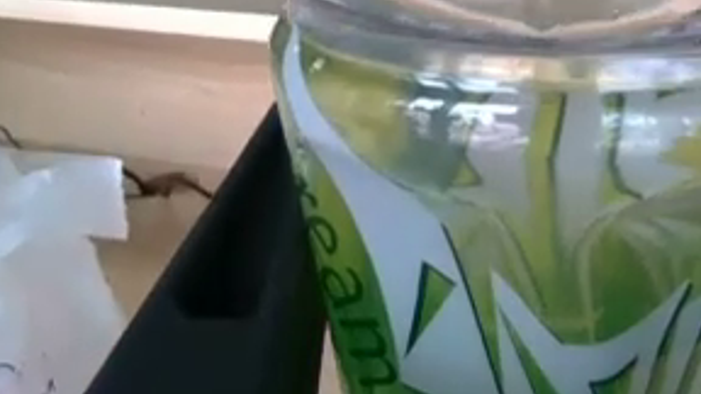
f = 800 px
Along the viewing direction, how far away is the surface at (156, 232), in cm? Reply in plain English. 60.9 cm.
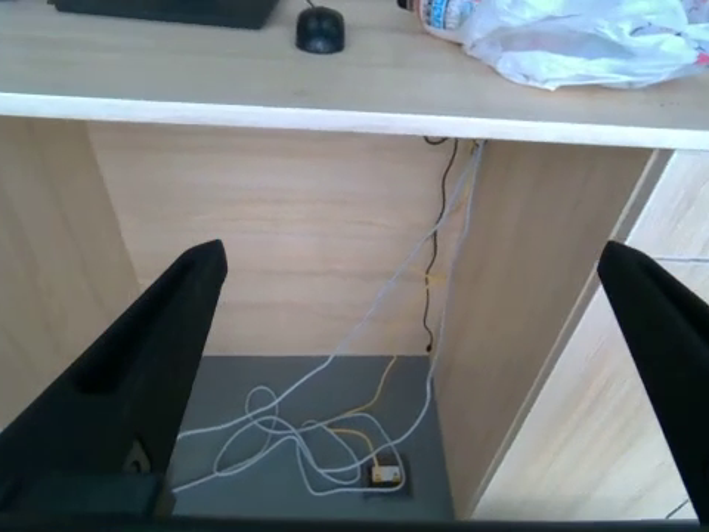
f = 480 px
Along the viewing direction, how far away is the surface at (96, 319), in cm? Reply in plain English. 93.8 cm.
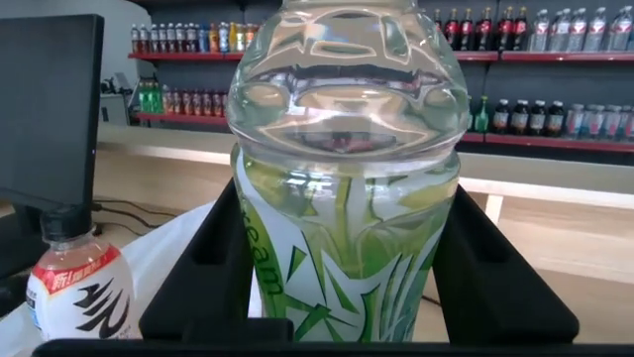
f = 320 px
Along the viewing direction, how far away is the surface at (503, 81), in cm? Reply in plain English. 172.3 cm.
